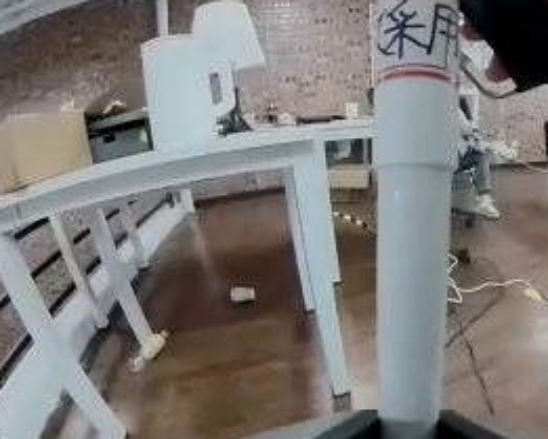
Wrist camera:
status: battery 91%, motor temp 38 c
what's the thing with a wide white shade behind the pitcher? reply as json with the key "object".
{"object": "lamp"}

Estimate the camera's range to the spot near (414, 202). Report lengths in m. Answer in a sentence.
Its depth is about 0.08 m.

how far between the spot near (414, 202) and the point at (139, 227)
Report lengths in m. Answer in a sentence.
The distance is about 2.94 m.

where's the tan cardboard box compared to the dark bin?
the tan cardboard box is next to the dark bin, on its left.

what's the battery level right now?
91%

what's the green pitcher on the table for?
the pitcher on the table is white, not green, and i can't tell what it's for.

